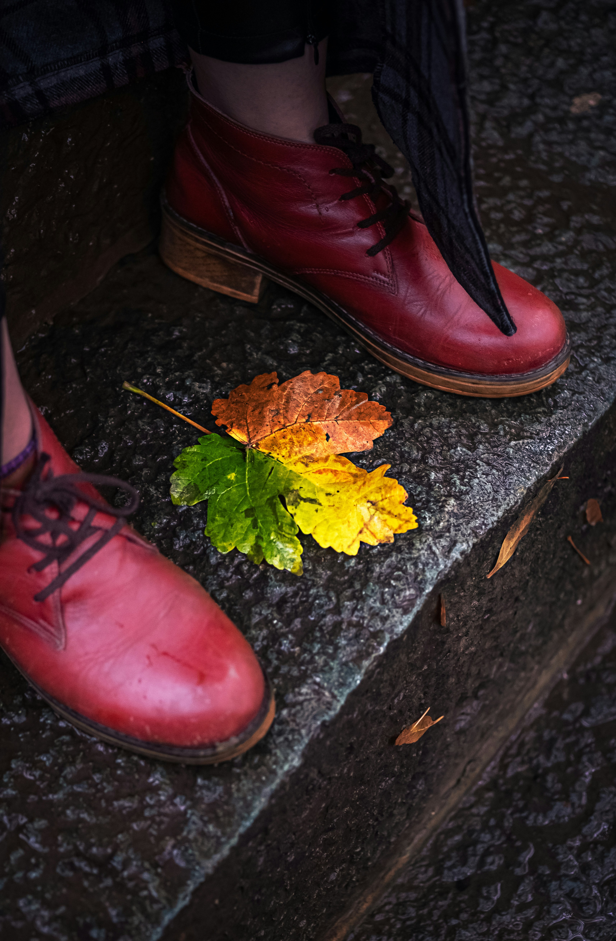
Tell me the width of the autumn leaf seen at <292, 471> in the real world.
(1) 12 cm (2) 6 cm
(1)

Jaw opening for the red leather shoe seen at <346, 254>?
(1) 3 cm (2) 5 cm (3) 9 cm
(3)

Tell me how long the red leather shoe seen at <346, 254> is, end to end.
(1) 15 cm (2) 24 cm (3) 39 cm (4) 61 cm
(2)

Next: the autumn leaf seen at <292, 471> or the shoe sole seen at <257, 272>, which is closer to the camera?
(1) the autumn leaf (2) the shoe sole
(1)

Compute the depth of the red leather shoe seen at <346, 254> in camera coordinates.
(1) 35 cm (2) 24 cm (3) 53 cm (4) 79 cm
(3)

